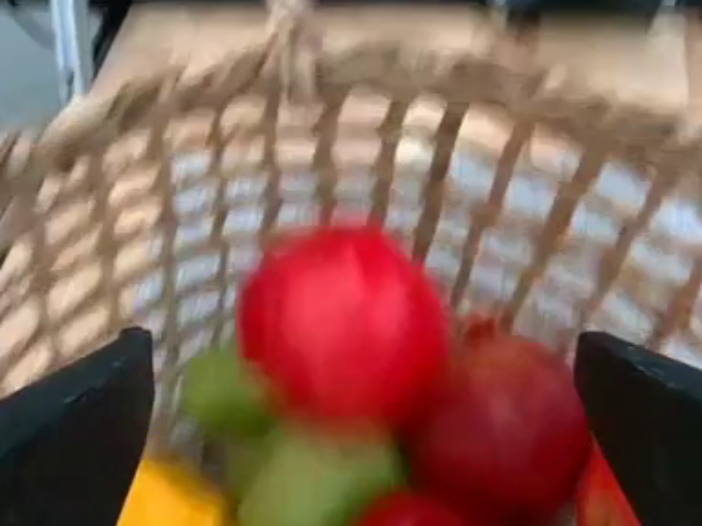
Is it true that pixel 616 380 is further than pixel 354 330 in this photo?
No

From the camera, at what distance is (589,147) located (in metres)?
0.188

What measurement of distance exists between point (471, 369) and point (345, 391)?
5.2cm

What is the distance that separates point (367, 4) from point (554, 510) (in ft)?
1.225

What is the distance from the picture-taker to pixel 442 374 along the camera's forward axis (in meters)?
0.228

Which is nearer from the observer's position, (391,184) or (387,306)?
(387,306)

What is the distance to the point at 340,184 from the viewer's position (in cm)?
24.4

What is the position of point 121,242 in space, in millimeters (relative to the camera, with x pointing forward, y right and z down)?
(235, -93, -8)

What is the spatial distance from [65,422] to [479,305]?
228 mm

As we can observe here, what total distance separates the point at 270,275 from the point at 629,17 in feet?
1.125

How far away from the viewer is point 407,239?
0.272m

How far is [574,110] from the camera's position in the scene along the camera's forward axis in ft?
0.584

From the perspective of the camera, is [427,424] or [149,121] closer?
[149,121]

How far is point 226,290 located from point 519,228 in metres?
0.138

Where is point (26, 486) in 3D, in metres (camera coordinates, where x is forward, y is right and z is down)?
(0.066, -0.037, 0.025)

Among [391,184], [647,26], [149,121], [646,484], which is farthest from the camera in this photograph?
[647,26]

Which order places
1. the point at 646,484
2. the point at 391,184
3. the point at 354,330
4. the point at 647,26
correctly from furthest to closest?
the point at 647,26, the point at 391,184, the point at 354,330, the point at 646,484

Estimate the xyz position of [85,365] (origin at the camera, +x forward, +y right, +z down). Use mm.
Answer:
(87, -40, 15)

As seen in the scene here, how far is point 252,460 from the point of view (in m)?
0.254

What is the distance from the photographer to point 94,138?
0.166 metres

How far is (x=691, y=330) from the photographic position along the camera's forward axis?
0.215m

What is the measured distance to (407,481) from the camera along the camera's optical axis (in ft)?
0.760

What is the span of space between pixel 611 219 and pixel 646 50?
0.255 m
